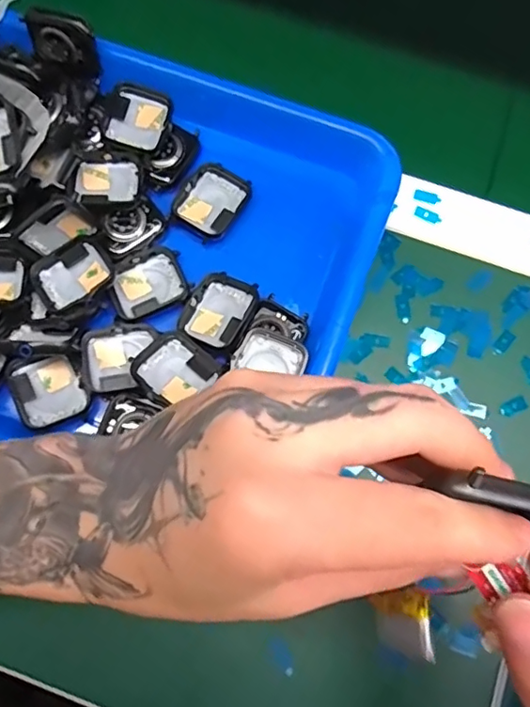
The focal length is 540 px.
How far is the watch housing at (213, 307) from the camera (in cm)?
30.8
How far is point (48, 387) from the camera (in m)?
0.292
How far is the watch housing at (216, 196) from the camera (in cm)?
32.8
